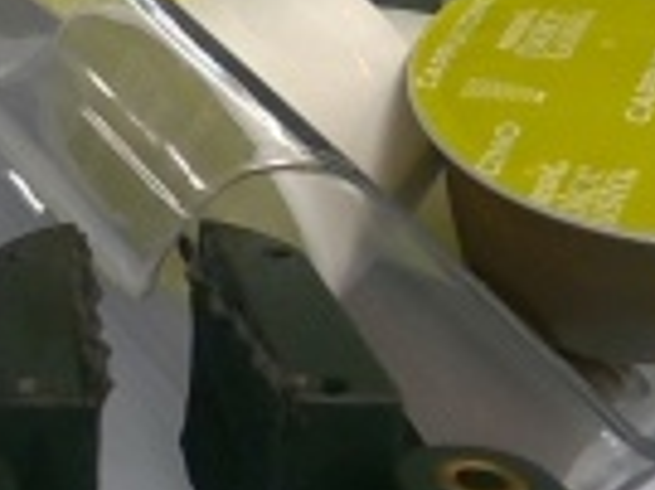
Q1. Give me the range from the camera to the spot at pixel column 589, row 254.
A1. 113 mm, roughly.

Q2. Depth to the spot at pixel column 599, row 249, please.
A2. That's 112 mm.

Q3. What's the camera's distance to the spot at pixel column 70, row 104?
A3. Somewhere near 101 mm.

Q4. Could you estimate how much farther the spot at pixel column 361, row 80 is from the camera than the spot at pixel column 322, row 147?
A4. 34 mm behind.

